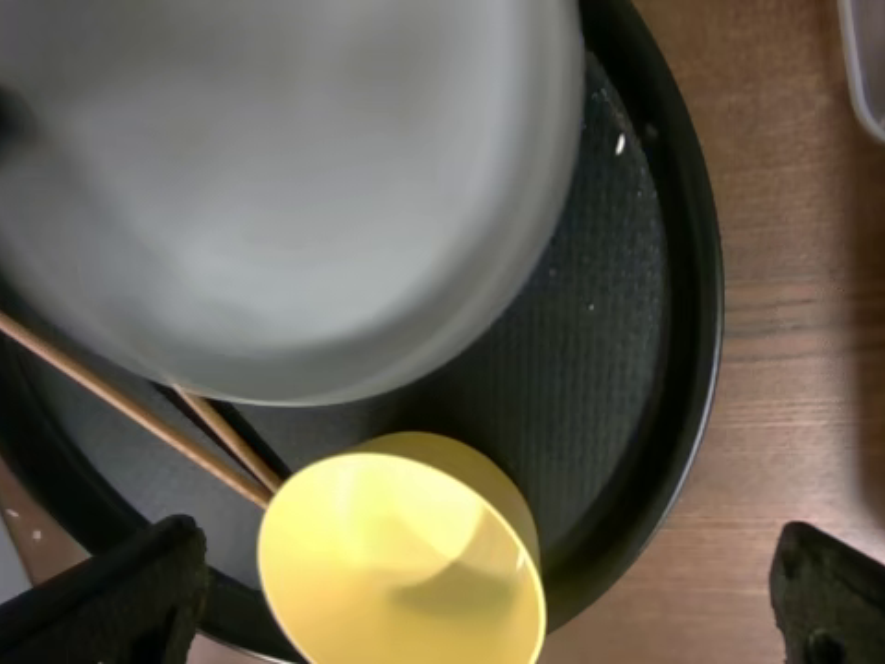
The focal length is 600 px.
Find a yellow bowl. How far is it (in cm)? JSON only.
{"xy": [399, 546], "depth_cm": 27.3}
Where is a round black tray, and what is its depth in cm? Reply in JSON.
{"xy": [574, 395], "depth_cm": 24.1}
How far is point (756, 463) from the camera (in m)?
0.235
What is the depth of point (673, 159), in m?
0.194
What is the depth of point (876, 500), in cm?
22.8
